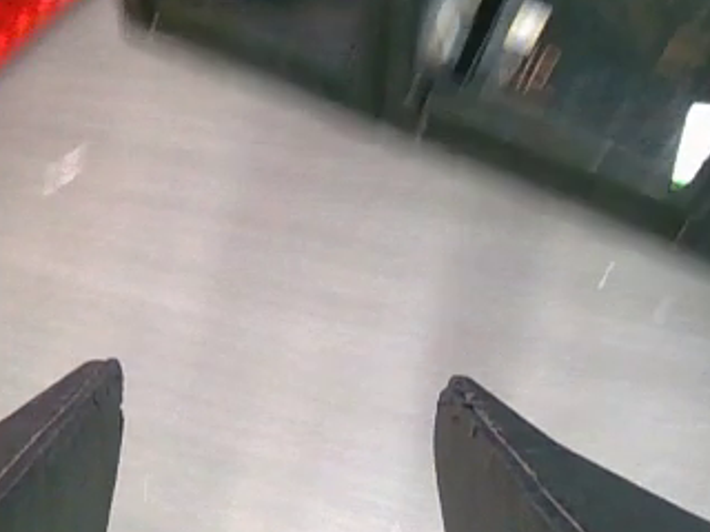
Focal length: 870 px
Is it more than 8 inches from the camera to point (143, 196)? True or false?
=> True.
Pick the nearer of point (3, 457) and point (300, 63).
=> Point (3, 457).
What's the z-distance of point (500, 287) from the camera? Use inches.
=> Approximately 12.5 inches.
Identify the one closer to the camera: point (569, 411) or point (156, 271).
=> Point (569, 411).
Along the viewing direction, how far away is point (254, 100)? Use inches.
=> Approximately 14.0 inches.
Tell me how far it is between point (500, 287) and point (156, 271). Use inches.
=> Approximately 5.6 inches.
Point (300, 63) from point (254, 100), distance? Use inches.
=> Approximately 2.1 inches.
